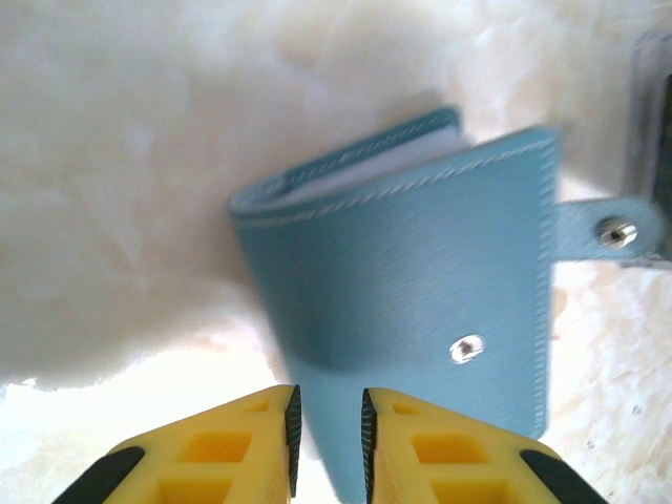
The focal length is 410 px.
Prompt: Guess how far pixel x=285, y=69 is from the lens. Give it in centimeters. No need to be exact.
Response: 10 centimeters.

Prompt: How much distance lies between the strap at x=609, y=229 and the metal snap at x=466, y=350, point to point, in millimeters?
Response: 64 millimeters.

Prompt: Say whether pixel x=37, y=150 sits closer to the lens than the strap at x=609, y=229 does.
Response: Yes.

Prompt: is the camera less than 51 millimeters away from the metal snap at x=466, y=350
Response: No.

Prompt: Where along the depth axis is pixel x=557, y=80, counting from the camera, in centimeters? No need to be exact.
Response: 15 centimeters.

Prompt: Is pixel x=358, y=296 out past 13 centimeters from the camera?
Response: No.

